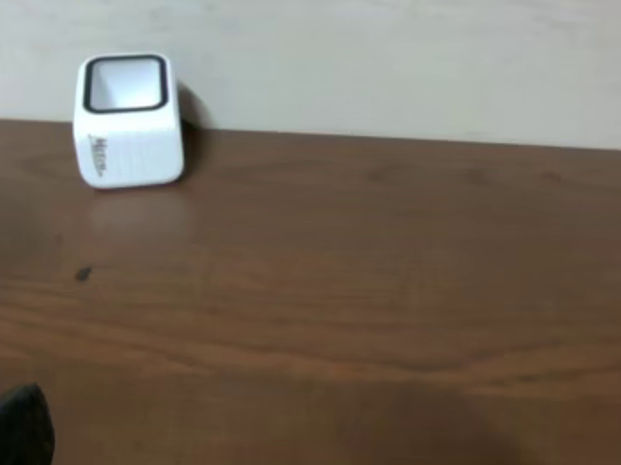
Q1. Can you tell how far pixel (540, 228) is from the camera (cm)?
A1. About 45.2 centimeters

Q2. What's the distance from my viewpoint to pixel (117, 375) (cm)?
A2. About 32.4 centimeters

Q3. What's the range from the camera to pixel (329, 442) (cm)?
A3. About 28.6 centimeters

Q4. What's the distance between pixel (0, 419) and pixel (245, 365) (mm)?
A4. About 251 millimeters

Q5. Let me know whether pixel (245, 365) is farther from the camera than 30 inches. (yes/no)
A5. No

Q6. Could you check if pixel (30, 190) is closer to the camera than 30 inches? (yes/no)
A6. Yes

